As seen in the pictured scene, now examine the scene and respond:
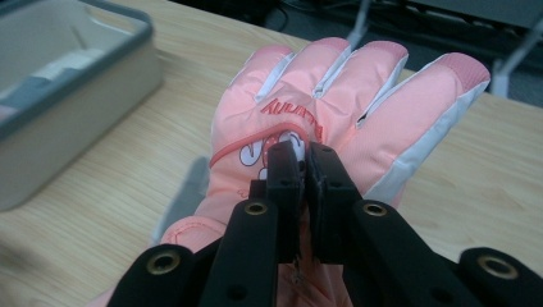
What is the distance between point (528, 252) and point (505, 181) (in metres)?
0.082

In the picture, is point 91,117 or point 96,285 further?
point 91,117

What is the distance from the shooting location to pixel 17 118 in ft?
0.775

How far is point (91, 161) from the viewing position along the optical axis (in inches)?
12.29

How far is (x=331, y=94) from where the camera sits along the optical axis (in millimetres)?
135

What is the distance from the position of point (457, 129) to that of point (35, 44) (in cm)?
58.3

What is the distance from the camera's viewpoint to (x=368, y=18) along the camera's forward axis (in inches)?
62.96

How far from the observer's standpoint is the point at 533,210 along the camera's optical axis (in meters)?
0.290

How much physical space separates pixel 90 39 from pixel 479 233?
0.564 meters

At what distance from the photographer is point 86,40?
42.5 cm

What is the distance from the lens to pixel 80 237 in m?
0.260

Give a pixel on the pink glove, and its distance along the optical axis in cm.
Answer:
(333, 108), 13.1 cm

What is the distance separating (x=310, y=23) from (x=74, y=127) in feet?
5.323

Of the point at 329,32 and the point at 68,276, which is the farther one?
the point at 329,32

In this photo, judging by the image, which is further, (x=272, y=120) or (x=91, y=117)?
(x=91, y=117)

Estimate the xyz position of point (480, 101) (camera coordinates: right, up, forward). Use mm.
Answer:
(298, 73, 392)

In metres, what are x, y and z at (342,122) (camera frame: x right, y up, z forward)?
(0.032, 0.014, 0.125)

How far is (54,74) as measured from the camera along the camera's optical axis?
396 mm
